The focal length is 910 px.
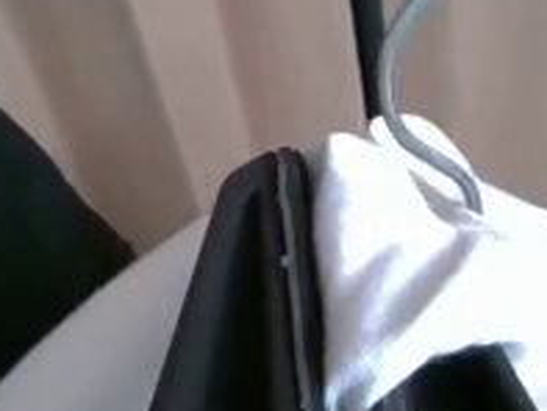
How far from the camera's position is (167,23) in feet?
3.037

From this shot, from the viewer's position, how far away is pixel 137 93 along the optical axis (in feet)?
3.131

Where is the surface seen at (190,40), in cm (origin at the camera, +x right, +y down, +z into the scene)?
(-9.0, -17.6, 95.1)

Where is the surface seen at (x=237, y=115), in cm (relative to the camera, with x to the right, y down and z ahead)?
(-4.4, -10.5, 104.4)

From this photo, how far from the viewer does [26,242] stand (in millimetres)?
648

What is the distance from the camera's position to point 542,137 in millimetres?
1394

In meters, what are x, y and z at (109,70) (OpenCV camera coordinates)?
(-0.171, -0.139, 0.920)

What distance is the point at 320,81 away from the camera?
108.3 cm

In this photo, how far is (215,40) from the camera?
96.8 cm

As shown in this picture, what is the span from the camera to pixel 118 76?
3.046ft

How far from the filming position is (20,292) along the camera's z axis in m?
0.629

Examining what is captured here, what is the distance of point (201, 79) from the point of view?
98.7 centimetres
